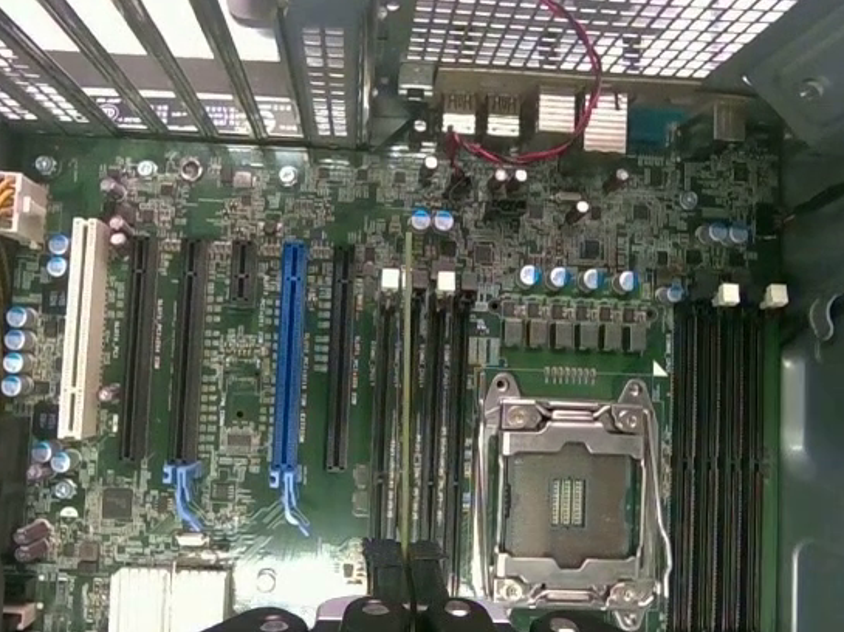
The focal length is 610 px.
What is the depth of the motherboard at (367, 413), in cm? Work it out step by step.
Real size ≈ 31.0 cm
Opposite edges: (31, 416), (775, 410)
Size in pixels = √((775 - 31)² + (416 - 410)²) = 744 px
Distance from the camera = focal length · real size / size in pixels = 610 · 31.0 / 744 = 25.4 cm
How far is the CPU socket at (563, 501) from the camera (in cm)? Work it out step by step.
Real size ≈ 7.8 cm
Opposite edges: (475, 497), (661, 506)
Size in pixels = √((661 - 475)² + (506 - 497)²) = 186 px
Distance from the camera = focal length · real size / size in pixels = 610 · 7.8 / 186 = 25.6 cm
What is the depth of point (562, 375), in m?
0.256
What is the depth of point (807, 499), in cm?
24.5
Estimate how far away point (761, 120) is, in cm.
25.4
